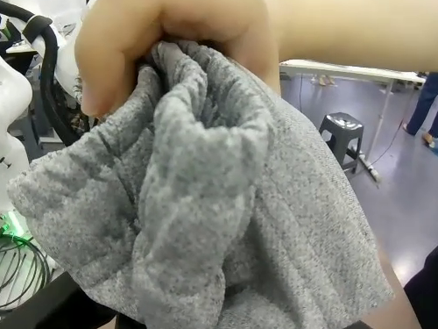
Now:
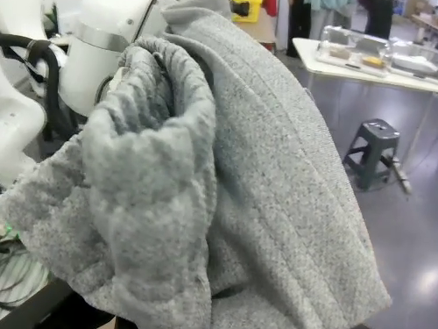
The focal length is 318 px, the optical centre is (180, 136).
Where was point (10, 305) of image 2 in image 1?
[1, 309]
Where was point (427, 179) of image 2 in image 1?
[392, 168]
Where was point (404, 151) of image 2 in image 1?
[368, 141]
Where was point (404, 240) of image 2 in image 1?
[380, 223]
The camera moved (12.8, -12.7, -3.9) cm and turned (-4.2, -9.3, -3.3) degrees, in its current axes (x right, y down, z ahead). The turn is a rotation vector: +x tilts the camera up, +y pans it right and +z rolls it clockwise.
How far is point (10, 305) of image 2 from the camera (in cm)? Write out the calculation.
In image 1: (1, 309)
Lens distortion: too large to triangulate
Depth by eye ≈ 65.9 cm
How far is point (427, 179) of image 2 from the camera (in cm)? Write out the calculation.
In image 1: (392, 168)
Lens distortion: too large to triangulate
Depth by eye ≈ 199.7 cm
